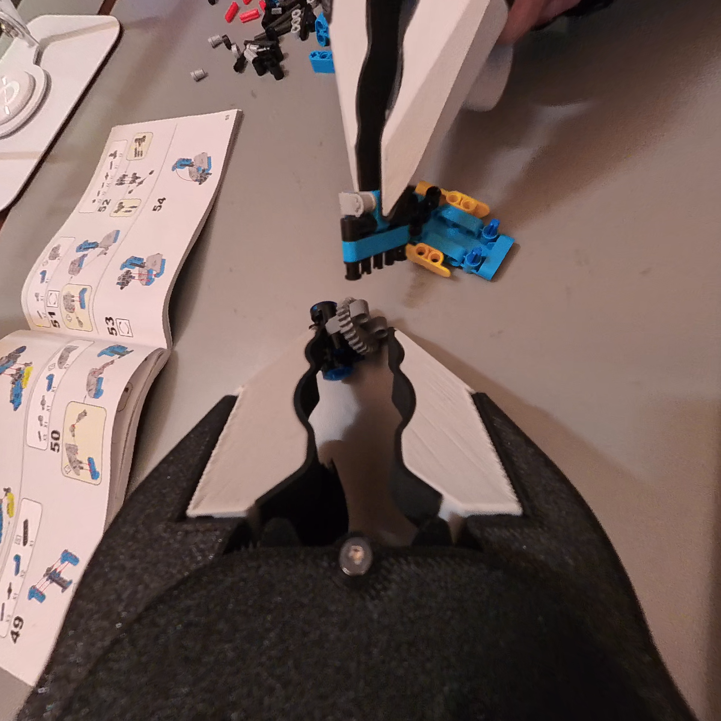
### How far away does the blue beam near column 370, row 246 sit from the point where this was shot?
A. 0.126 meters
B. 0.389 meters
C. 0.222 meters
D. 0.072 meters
A

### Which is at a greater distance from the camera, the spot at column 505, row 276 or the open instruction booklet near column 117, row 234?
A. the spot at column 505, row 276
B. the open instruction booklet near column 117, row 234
B

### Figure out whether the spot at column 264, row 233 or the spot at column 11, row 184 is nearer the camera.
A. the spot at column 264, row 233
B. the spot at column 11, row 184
A

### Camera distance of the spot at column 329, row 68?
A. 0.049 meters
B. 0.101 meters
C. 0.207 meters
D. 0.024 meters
C

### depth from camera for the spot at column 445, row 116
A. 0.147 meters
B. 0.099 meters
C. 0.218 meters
B

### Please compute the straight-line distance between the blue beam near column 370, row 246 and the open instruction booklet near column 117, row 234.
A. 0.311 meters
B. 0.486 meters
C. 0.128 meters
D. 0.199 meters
D

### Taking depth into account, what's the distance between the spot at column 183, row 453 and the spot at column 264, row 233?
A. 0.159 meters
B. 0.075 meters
A

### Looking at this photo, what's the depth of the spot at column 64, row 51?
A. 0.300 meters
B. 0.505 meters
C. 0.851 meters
A

